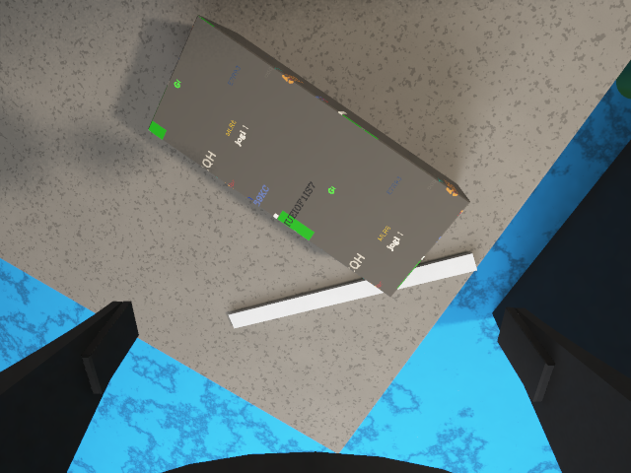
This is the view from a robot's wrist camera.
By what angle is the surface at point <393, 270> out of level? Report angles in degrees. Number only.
0
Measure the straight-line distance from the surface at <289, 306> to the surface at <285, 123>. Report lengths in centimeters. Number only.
17.8
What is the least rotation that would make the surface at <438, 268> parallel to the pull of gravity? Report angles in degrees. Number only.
89
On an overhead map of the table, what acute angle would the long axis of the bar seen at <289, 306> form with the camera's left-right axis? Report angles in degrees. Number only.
20
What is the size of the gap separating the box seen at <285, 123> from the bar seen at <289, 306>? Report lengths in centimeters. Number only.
0.7
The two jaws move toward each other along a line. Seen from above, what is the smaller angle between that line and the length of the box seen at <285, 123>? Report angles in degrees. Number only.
32
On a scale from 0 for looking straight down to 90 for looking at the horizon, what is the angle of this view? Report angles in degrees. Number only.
21
